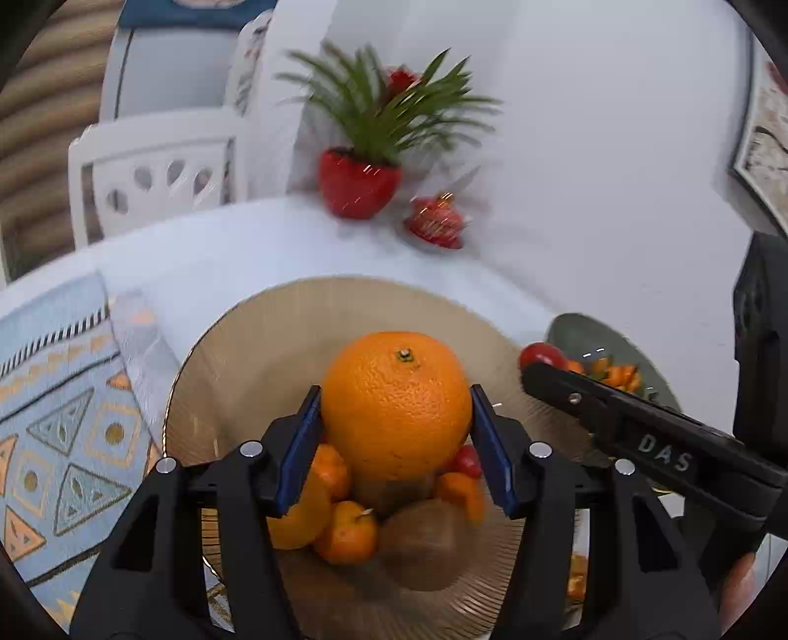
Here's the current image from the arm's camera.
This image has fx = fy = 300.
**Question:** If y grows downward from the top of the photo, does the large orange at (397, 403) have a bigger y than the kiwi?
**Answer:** No

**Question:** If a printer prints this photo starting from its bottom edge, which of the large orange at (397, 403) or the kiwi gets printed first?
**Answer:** The kiwi

